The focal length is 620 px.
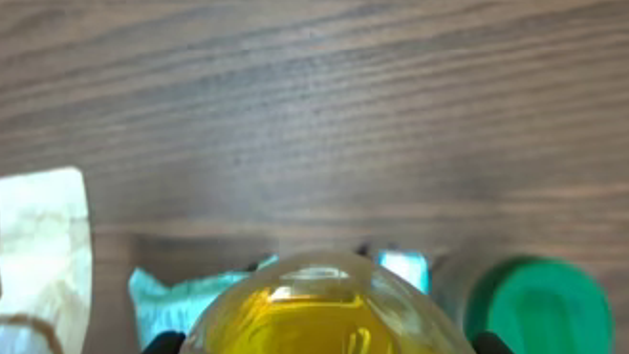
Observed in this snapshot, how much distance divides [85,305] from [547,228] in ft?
0.892

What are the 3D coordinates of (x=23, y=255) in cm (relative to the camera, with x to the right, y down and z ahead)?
(-14.6, 3.9, 31.3)

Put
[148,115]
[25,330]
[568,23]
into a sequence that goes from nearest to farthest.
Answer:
[25,330], [148,115], [568,23]

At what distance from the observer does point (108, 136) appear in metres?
0.337

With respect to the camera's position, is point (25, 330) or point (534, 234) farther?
point (534, 234)

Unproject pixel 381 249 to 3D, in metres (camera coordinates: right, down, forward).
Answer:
(0.039, 0.042, 0.364)

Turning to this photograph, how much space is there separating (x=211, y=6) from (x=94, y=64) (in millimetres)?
72

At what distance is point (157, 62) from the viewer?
34.4cm

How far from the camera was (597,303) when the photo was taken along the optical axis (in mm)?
298

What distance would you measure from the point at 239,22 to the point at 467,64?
141mm

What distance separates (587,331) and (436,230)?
10.3 centimetres

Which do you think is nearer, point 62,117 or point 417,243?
point 62,117

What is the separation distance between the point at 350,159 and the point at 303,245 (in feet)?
0.186

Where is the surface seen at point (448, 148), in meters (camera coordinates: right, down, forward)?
(0.080, -0.018, 0.375)

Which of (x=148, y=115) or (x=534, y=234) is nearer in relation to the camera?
(x=148, y=115)

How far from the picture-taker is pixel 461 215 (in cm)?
37.5

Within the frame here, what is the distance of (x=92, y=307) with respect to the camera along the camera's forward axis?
332mm

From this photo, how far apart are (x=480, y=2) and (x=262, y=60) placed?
143mm

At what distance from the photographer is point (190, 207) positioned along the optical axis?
0.344 m

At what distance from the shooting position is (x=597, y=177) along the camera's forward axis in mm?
394

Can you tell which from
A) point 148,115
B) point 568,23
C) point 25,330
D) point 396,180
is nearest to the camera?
point 25,330

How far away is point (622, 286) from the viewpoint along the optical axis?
39.4 centimetres

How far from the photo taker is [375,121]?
0.367 meters
